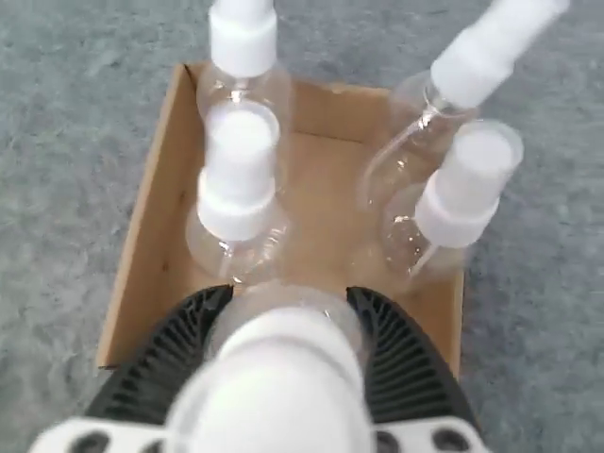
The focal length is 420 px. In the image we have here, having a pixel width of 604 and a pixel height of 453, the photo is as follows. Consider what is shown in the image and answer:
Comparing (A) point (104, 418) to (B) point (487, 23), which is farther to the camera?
(B) point (487, 23)

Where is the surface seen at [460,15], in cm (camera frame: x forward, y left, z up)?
(32.8, -11.5, 16.2)

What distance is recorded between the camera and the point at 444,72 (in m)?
0.16

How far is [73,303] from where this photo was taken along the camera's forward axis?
23.9 centimetres

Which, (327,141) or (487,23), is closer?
(487,23)

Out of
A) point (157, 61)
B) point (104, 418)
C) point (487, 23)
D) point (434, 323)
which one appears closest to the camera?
point (104, 418)

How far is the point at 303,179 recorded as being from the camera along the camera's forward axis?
27.5 cm

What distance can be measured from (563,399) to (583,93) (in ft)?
0.67

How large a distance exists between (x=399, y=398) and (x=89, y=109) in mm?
274

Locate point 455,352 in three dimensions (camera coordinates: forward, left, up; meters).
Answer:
(0.193, -0.066, -0.057)

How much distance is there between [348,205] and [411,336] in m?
0.17

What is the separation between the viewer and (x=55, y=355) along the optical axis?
0.23 metres

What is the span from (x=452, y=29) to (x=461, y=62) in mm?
203

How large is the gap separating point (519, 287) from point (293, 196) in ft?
0.48

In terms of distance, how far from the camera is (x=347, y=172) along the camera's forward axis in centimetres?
27.7

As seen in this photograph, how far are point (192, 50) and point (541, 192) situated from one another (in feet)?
0.83

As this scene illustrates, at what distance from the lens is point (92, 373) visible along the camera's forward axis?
0.23 metres

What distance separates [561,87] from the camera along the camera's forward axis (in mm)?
299

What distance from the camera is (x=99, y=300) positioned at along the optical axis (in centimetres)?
24.1

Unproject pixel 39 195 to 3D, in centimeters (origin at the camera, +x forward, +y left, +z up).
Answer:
(25.8, 16.4, 1.9)

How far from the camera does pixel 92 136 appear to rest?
27.3 cm

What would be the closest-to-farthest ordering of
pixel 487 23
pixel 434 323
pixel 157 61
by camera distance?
1. pixel 487 23
2. pixel 434 323
3. pixel 157 61

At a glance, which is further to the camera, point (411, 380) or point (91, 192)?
point (91, 192)
